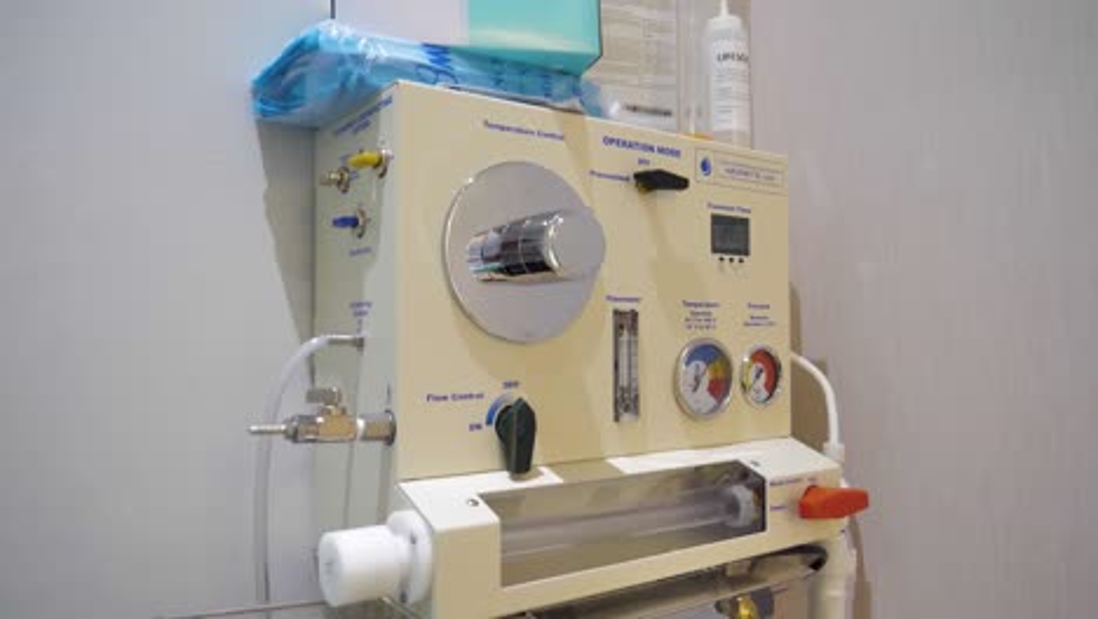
Camera distance of the white plastic fitting at x=376, y=561?
59.7 centimeters

Between the spot at pixel x=561, y=230 and the chrome knob at x=538, y=249, how far is it?
2.0 centimeters

Looking at this photo, is the circular metal dial at x=705, y=378 or the spot at pixel x=561, y=230 farther from where the picture was taken?
The circular metal dial at x=705, y=378

From where this photo was taken, how far away is the chrome knob at x=538, y=249?
62.0 centimeters

In three-dimensional space, how far apart are the circular metal dial at x=705, y=378 and the plastic tubing at x=266, y=456?
36.7 centimeters

Can you estimate how far the white plastic fitting at x=376, y=561 is from the blue packaging at x=378, y=64?
34.9 centimeters

how far away is the spot at pixel x=679, y=305 from the camera in this shot
80.4 centimeters

